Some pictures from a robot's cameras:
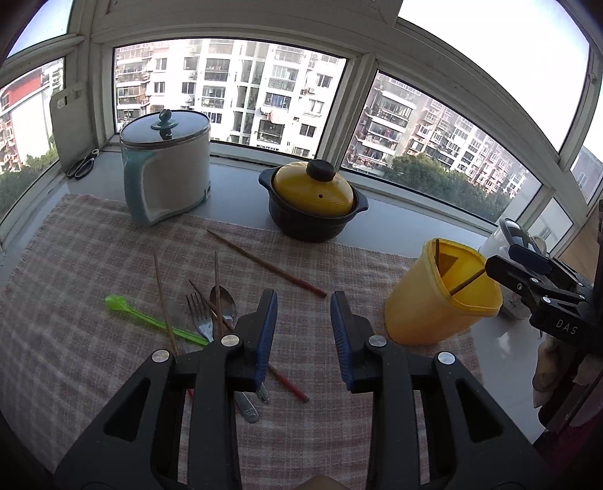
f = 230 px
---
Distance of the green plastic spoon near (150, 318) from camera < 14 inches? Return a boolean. true
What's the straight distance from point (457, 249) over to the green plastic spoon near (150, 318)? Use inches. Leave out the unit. 17.2
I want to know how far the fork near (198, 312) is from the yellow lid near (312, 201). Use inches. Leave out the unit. 9.1
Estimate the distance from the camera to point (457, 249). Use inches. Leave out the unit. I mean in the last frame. 11.6
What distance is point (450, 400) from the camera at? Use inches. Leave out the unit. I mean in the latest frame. 1.7
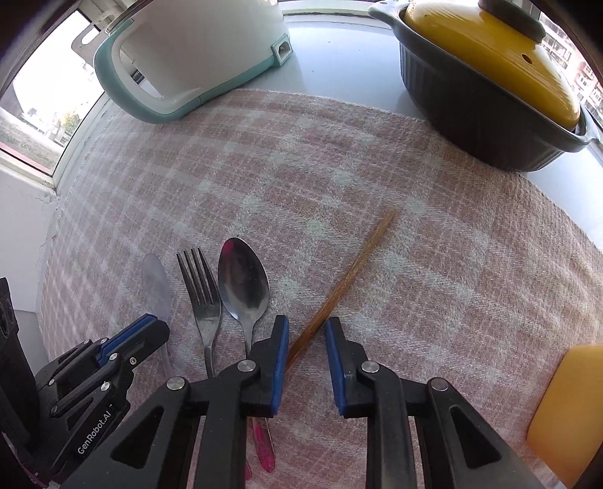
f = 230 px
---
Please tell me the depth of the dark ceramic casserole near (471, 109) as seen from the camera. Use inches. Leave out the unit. 3.2
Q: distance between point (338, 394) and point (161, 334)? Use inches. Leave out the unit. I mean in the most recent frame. 5.1
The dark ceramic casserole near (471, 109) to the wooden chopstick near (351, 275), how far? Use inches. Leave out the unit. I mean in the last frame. 4.8
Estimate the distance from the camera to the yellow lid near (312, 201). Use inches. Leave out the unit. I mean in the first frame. 14.0
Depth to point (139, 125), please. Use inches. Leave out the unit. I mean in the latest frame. 8.4
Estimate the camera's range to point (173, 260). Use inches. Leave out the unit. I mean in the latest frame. 6.2
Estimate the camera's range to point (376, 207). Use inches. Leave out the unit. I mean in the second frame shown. 5.2
